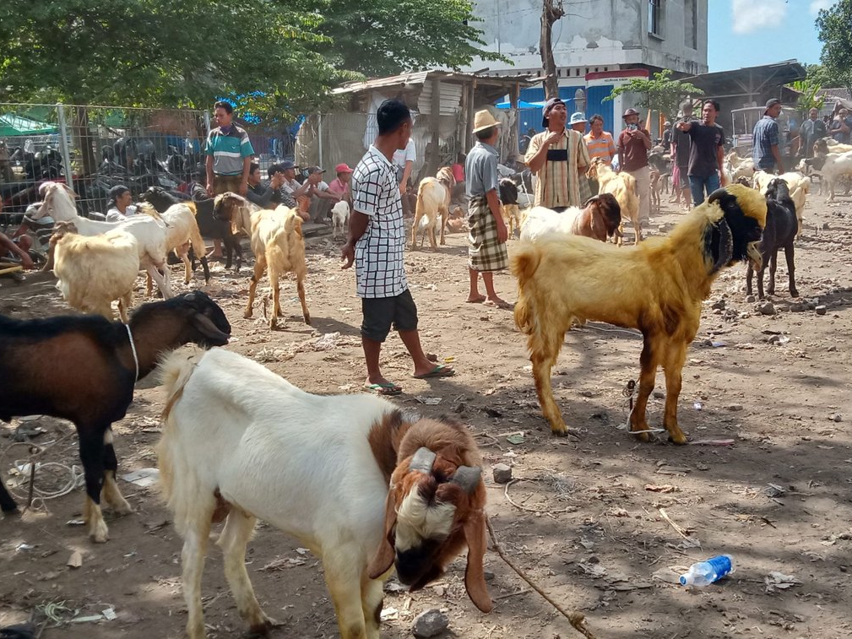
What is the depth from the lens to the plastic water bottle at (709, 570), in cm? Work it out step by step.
Edge pixels: (679, 582), (733, 563)
Real span parallel to the image plane ≈ 24.7 cm
Apparent span = √((733 - 679)² + (582 - 563)²) = 57 px
Focal length ≈ 870 px
Depth = focal length × real span / apparent span = 870 × 24.7 / 57 = 377.0 cm
